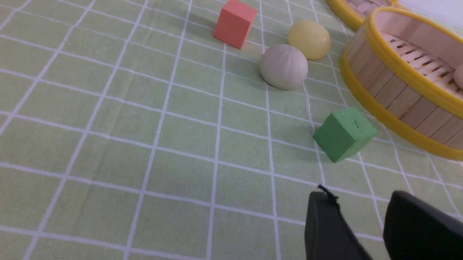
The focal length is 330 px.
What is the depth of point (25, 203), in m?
0.187
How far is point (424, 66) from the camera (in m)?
0.452
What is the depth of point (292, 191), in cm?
25.8
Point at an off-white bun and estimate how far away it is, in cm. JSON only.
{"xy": [284, 66], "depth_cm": 32.7}
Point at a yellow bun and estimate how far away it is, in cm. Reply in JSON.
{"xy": [309, 39], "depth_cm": 38.7}
